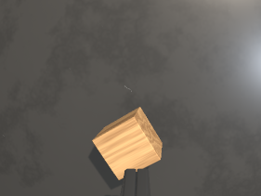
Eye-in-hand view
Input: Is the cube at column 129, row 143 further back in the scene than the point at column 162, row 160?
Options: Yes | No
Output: No
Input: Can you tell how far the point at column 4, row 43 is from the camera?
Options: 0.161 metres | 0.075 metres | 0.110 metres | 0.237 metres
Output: 0.237 metres
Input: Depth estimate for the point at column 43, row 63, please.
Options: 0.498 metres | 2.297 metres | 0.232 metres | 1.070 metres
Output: 0.232 metres
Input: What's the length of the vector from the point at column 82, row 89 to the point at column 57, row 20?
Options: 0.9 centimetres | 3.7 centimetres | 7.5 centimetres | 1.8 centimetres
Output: 7.5 centimetres
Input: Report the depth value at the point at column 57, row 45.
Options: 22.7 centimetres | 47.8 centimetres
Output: 22.7 centimetres
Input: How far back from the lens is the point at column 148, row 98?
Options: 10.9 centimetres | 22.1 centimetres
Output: 22.1 centimetres
